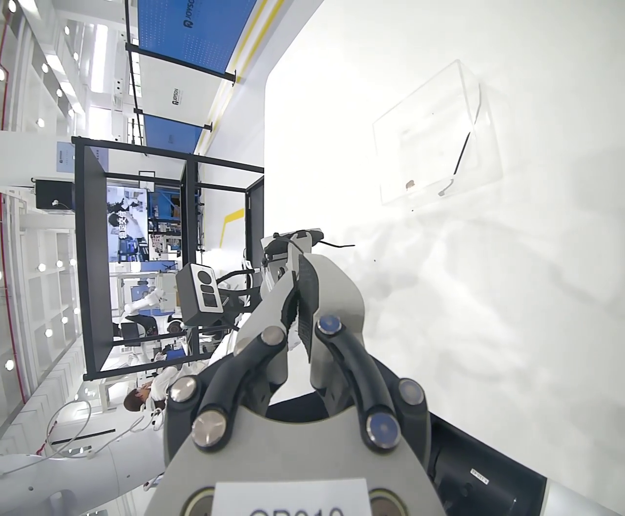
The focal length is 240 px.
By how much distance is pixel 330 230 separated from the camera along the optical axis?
0.39 m

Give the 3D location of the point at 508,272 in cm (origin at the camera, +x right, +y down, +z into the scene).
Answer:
(17.4, 0.8, 18.8)

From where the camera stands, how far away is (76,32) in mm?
3267

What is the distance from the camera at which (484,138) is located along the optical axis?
195mm

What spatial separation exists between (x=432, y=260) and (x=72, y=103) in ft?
20.22

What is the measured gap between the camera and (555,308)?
6.33 inches

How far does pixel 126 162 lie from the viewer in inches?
121.82

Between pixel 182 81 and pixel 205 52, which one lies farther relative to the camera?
pixel 182 81

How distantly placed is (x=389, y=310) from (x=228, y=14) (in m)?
2.77

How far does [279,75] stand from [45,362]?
5810 mm

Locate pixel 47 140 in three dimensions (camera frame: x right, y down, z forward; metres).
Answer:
(-2.309, -1.129, 1.943)

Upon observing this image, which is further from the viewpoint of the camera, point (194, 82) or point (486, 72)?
point (194, 82)

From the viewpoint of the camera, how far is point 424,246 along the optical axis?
9.93 inches

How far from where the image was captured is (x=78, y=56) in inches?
139.05

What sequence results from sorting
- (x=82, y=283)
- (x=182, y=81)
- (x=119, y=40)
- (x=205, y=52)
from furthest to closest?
(x=119, y=40)
(x=182, y=81)
(x=205, y=52)
(x=82, y=283)

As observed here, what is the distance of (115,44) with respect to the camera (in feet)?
11.13

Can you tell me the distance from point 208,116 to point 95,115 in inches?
102.73
